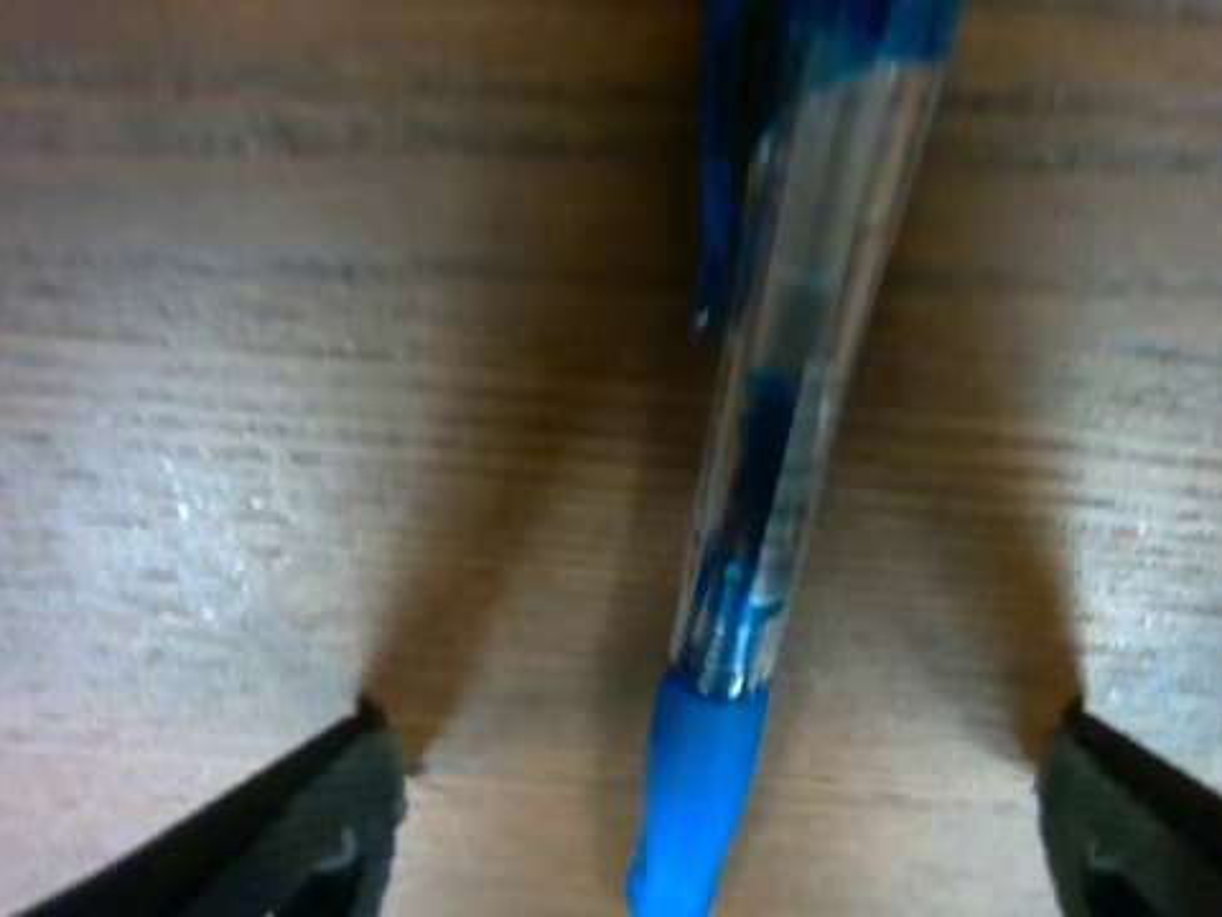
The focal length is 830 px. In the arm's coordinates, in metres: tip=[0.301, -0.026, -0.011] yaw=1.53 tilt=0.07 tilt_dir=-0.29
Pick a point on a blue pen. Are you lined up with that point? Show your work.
Blue pen: pixel (821, 64)
Going straight down, the gripper lands at: (721, 752)
Offset right in the image ~ 0.006 m
Offset up in the image ~ 0.072 m
Image right, in the arm's axes = (cos(yaw), sin(yaw)) = (cos(1.53), sin(1.53)) = (0.041, 0.999)
Image up, in the arm's axes = (-sin(yaw), cos(yaw)) = (-0.999, 0.041)
Move = offset right * image right + offset up * image up = 0.006 * (0.041, 0.999) + 0.072 * (-0.999, 0.041) = (-0.072, 0.009) m
Goal = tip + move = (0.301, -0.026) + (-0.072, 0.009) = (0.229, -0.017) m
Length of the move = sqrt((-0.072)**2 + 0.009**2) = 0.073 m
Lined up (within 0.02 m)? 0.073 >= 0.02, so no
